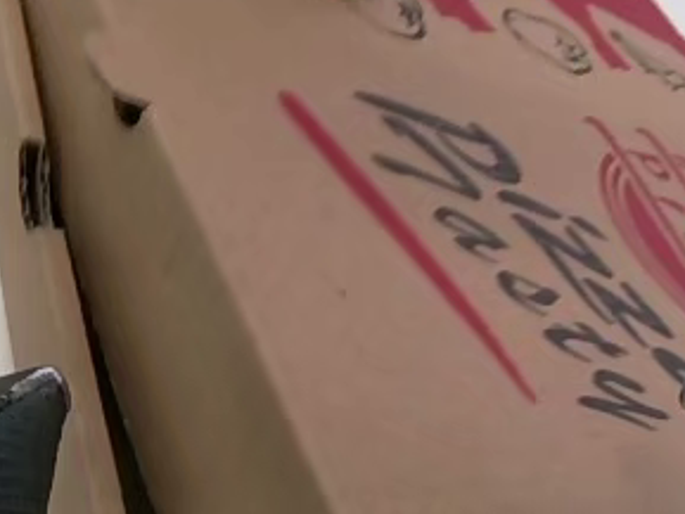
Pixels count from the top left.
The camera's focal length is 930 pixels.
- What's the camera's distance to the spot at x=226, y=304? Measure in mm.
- I'd say 112 mm.
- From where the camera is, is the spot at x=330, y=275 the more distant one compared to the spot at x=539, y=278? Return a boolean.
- False
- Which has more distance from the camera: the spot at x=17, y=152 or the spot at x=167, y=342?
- The spot at x=17, y=152, I'd say.
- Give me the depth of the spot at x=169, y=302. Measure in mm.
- The camera is 122 mm from the spot at x=169, y=302.
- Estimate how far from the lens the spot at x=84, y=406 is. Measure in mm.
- 128 mm.
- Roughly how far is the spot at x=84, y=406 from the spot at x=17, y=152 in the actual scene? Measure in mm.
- approx 52 mm
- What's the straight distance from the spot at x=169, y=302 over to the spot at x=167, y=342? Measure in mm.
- Around 5 mm, point to point.
